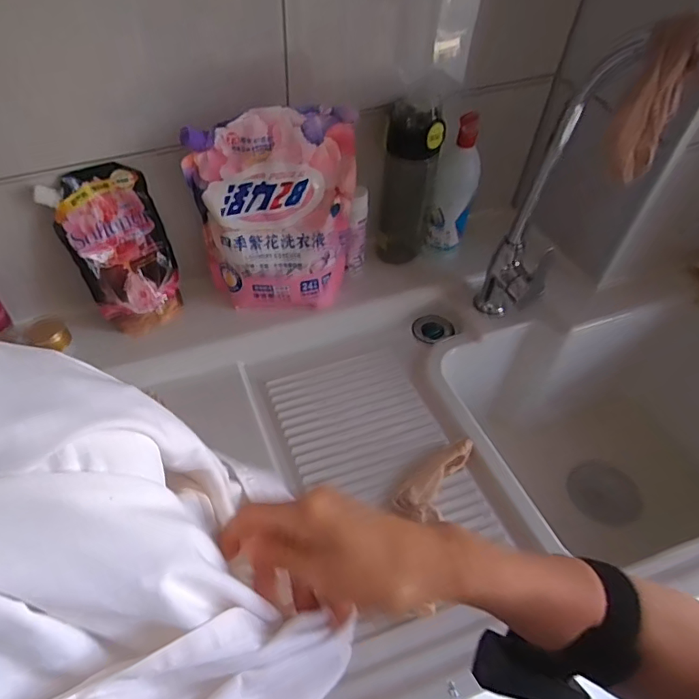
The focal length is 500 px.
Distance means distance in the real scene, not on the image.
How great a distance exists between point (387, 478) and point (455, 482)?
8.1cm

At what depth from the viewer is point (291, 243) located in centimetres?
68.8

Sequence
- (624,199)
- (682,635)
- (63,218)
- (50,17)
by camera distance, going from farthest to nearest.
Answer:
(50,17) → (624,199) → (63,218) → (682,635)

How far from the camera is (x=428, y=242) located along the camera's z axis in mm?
818

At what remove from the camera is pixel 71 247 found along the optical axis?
62.8 centimetres

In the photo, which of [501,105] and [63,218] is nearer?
[63,218]

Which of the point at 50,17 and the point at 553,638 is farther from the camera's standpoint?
the point at 50,17

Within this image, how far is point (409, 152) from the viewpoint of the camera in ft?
2.317

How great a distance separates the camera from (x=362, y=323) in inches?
33.44

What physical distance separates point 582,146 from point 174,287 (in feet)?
1.930

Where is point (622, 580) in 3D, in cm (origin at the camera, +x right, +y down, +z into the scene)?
(16.0, 13.7, 30.0)

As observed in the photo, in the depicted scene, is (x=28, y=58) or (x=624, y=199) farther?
(x=28, y=58)

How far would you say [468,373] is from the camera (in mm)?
766

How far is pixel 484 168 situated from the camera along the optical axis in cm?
100.5

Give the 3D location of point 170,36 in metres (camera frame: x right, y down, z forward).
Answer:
(-0.321, -0.551, 0.917)

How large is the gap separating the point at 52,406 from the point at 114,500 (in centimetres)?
5.0

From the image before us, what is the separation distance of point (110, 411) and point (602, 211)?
0.731m

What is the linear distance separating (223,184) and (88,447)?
49.2 cm

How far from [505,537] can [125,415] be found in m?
0.475

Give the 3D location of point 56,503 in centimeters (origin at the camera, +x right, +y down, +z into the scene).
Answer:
(-12.6, 6.6, 20.1)

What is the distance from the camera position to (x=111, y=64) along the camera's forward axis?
3.045 feet

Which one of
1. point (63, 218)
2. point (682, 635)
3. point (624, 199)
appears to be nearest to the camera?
point (682, 635)

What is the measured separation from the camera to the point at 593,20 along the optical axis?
0.707m
